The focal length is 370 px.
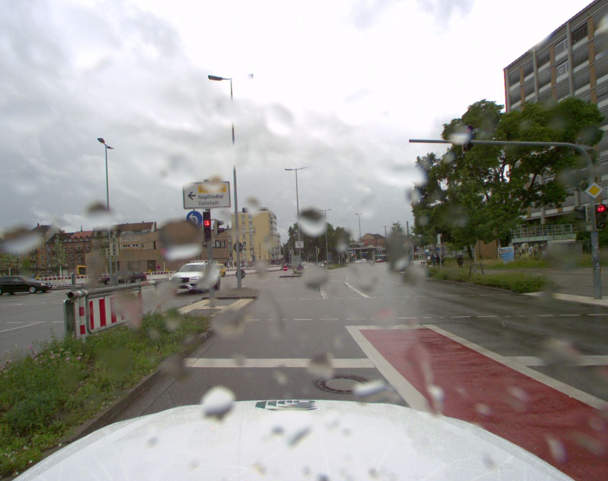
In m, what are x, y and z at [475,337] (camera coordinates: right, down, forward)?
(3.28, 1.87, 7.21)

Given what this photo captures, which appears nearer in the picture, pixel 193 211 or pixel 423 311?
pixel 423 311

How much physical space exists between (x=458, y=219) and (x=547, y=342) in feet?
54.5

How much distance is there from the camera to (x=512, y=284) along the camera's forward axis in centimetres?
1677

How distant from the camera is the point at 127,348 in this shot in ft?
19.1

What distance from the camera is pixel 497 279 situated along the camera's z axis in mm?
18444

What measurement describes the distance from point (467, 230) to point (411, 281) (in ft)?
21.3

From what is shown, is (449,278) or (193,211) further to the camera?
(449,278)

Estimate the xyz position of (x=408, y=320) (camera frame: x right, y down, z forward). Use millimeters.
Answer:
(2665, 2049, 9560)

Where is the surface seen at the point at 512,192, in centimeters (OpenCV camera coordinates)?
(2243, -499, 4168)

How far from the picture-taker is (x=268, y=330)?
27.4ft

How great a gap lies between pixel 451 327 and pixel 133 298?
23.6 ft

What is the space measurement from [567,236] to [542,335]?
31895 mm

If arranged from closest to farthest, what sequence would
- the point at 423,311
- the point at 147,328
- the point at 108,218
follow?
the point at 147,328, the point at 423,311, the point at 108,218

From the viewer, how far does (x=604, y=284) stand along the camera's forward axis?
1655cm

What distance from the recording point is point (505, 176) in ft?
161

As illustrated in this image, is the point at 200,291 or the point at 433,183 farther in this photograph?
the point at 433,183

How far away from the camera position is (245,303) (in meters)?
13.8

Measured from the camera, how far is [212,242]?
2519 inches

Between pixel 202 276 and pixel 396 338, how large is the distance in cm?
1549

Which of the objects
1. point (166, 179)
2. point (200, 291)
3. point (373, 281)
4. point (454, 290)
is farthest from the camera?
point (373, 281)

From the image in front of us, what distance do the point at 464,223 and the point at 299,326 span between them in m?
16.6

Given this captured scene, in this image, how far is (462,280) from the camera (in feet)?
75.8
